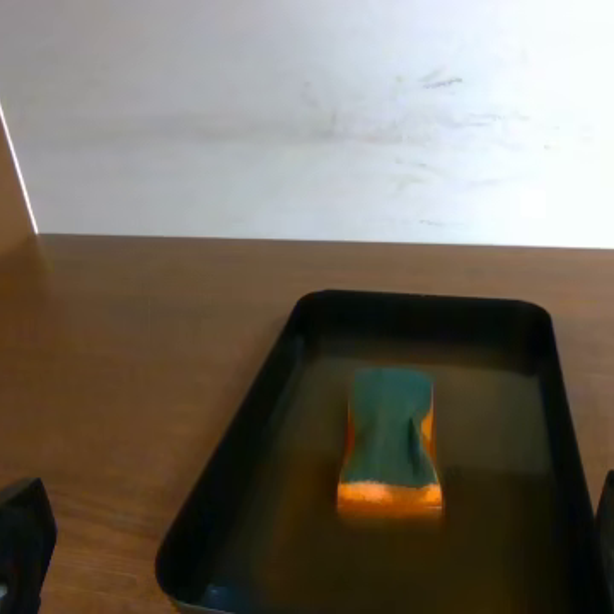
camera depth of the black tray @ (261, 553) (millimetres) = 285
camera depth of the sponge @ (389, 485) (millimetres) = 297
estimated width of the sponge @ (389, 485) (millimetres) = 49
